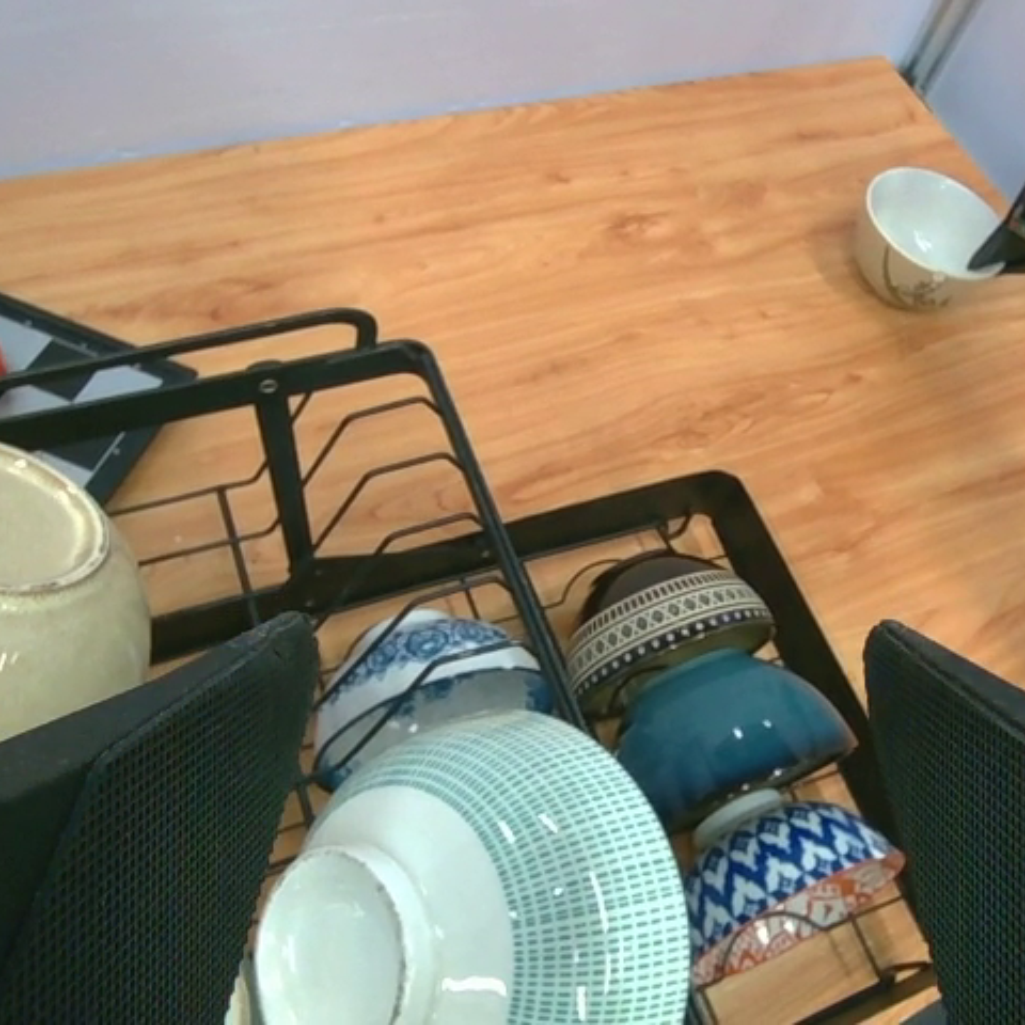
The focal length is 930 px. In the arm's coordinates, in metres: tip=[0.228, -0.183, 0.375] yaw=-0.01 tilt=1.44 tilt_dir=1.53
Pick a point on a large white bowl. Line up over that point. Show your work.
Large white bowl: at (477, 906)
Going straight down, the gripper lands at: (523, 778)
Offset right in the picture ≈ -0.009 m
Offset up in the picture ≈ -0.030 m
Picture right, in the arm's axes = (cos(yaw), sin(yaw)) = (cos(-0.01), sin(-0.01)) = (1.000, -0.010)
Picture up, in the arm's axes = (-sin(yaw), cos(yaw)) = (0.010, 1.000)
Move = offset right × picture right + offset up × picture up = -0.009 × (1.000, -0.010) + (-0.030) × (0.010, 1.000) = (-0.009, -0.030) m
Goal = tip + move = (0.228, -0.183) + (-0.009, -0.030) = (0.219, -0.213) m
Length of the move = √((-0.009)² + (-0.030)²) = 0.031 m
Lined up before the move (within 0.02 m)? 0.031 ≥ 0.02, so no
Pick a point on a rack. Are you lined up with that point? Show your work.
Rack: at (376, 475)
Going straight down, the gripper lands at: (523, 778)
Offset right in the picture ≈ -0.070 m
Offset up in the picture ≈ 0.256 m
Picture right, in the arm's axes = (cos(yaw), sin(yaw)) = (cos(-0.01), sin(-0.01)) = (1.000, -0.010)
Picture up, in the arm's axes = (-sin(yaw), cos(yaw)) = (0.010, 1.000)
Move = offset right × picture right + offset up × picture up = -0.070 × (1.000, -0.010) + 0.256 × (0.010, 1.000) = (-0.067, 0.257) m
Goal = tip + move = (0.228, -0.183) + (-0.067, 0.257) = (0.161, 0.074) m
Length of the move = √((-0.067)² + 0.257²) = 0.266 m
Lined up (within 0.02 m)? 0.266 ≥ 0.02, so no
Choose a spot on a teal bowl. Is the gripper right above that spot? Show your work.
Teal bowl: at (735, 727)
Going straight down, the gripper lands at: (523, 778)
Offset right in the picture ≈ 0.111 m
Offset up in the picture ≈ 0.078 m
Picture right, in the arm's axes = (cos(yaw), sin(yaw)) = (cos(-0.01), sin(-0.01)) = (1.000, -0.010)
Picture up, in the arm's axes = (-sin(yaw), cos(yaw)) = (0.010, 1.000)
Move = offset right × picture right + offset up × picture up = 0.111 × (1.000, -0.010) + 0.078 × (0.010, 1.000) = (0.112, 0.077) m
Goal = tip + move = (0.228, -0.183) + (0.112, 0.077) = (0.340, -0.106) m
Length of the move = √(0.112² + 0.077²) = 0.136 m
Lined up (within 0.02 m)? 0.136 ≥ 0.02, so no
